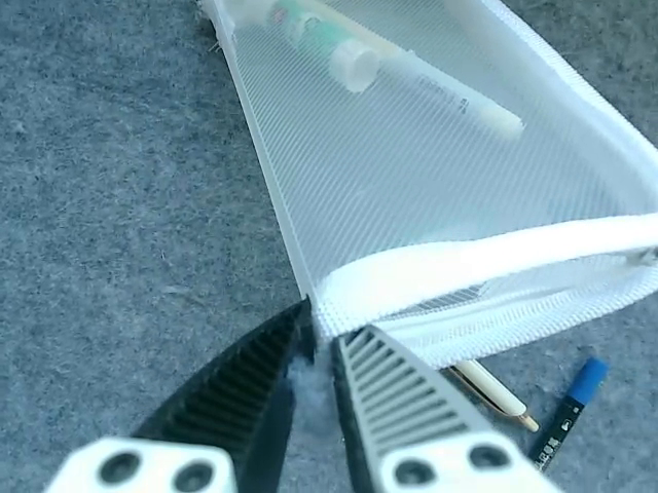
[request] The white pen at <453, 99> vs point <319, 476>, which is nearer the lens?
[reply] the white pen at <453, 99>
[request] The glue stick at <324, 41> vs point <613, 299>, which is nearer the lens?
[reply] point <613, 299>
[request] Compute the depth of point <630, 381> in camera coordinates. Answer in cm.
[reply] about 25.8 cm
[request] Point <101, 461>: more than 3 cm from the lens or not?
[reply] yes
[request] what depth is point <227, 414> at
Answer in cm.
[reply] about 9.0 cm
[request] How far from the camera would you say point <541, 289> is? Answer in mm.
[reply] about 143 mm
